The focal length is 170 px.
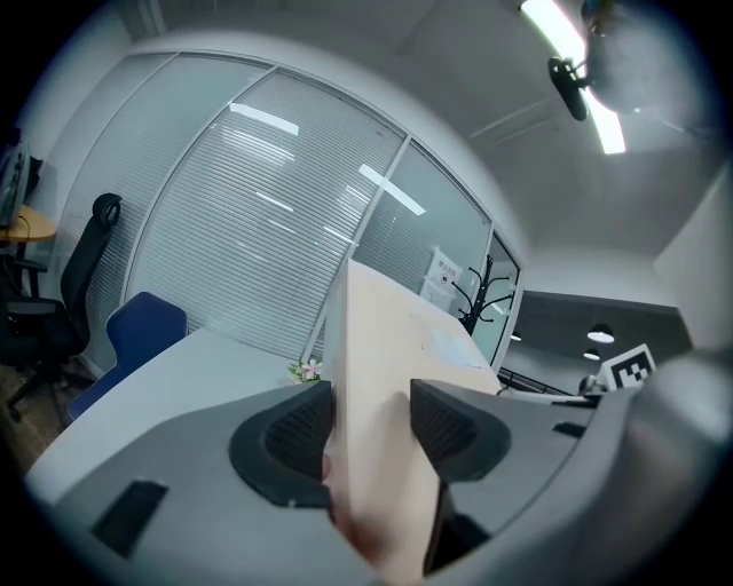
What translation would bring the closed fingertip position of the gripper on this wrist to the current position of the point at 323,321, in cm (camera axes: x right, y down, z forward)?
(-23.3, 9.0, 73.8)

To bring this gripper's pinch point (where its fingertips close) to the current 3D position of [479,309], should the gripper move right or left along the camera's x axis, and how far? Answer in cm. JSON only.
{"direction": "right", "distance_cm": 65.4}

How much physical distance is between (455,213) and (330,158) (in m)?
0.946

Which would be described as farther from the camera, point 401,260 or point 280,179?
point 401,260

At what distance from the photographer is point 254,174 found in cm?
65.1

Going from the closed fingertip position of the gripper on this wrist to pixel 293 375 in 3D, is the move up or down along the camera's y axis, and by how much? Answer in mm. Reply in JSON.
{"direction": "down", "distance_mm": 226}

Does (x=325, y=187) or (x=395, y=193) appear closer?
(x=325, y=187)

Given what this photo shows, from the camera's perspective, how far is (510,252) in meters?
1.531

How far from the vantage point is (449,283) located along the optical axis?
45.63 inches

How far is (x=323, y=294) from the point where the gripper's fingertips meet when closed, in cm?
77.9

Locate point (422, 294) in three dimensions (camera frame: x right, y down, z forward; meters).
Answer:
(0.346, 0.013, 1.073)

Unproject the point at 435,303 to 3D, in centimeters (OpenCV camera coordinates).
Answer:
(46.1, 7.6, 112.5)

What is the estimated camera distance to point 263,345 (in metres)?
0.754

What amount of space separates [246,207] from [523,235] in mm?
2732

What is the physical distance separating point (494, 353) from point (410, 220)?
1.727 metres

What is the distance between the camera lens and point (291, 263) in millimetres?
776

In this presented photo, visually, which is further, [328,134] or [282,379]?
[328,134]

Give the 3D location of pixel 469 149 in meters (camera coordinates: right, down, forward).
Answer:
(0.943, -1.345, 1.193)

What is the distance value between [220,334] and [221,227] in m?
0.506

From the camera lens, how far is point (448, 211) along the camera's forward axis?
3.684ft

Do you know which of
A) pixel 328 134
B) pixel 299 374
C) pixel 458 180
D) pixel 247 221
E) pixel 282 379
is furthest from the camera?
pixel 458 180

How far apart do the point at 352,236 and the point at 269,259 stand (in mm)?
427

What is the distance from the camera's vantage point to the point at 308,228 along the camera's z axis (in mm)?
789

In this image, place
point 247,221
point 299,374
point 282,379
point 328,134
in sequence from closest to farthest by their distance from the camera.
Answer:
point 299,374, point 282,379, point 247,221, point 328,134

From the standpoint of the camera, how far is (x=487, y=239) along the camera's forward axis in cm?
133.4

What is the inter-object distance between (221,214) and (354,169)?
2.372ft

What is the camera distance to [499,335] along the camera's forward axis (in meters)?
1.640
